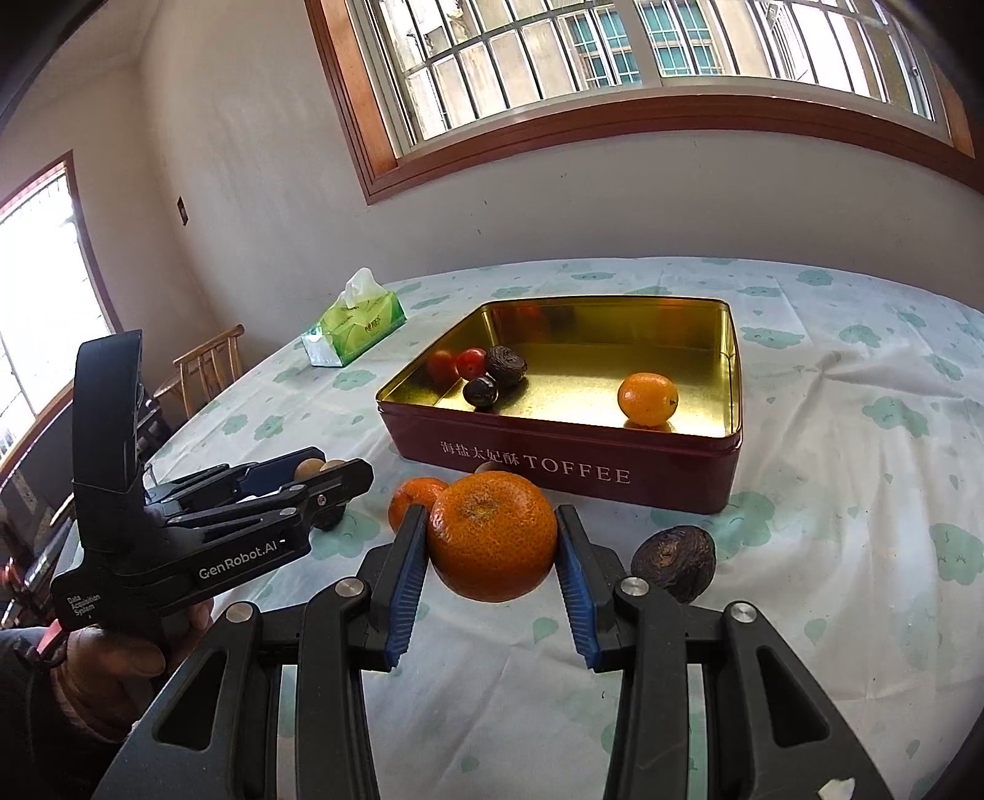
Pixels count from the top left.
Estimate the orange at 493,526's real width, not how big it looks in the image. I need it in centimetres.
To fit around the orange at 493,526, the fingers should spread 3.7 cm.

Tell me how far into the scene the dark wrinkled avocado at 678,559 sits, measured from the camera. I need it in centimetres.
The depth of the dark wrinkled avocado at 678,559 is 13.4 cm.

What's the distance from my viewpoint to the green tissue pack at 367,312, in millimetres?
Seen from the camera, the green tissue pack at 367,312 lies at a depth of 494 mm.

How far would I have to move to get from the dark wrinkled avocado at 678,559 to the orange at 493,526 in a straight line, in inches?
The actual distance between the dark wrinkled avocado at 678,559 and the orange at 493,526 is close to 3.4 in.

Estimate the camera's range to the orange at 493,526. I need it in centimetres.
Looking through the camera, the orange at 493,526 is about 10.1 cm away.

